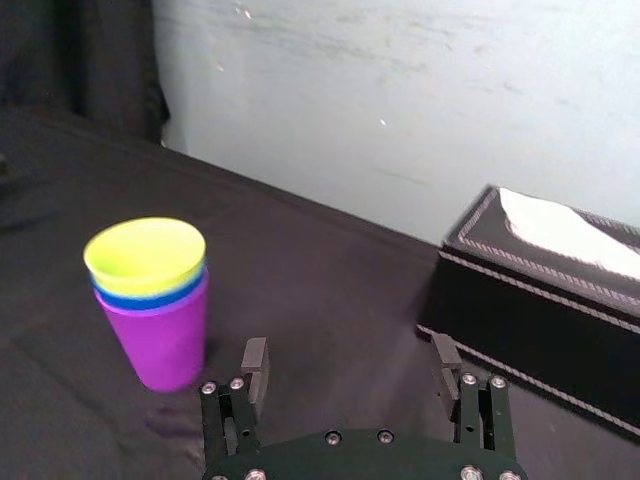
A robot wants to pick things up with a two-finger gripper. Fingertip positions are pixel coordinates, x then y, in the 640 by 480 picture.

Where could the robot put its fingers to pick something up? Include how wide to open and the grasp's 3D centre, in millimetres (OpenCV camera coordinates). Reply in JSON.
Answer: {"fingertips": [[76, 302], [223, 271]], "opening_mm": 85, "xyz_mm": [-104, 24, 241]}

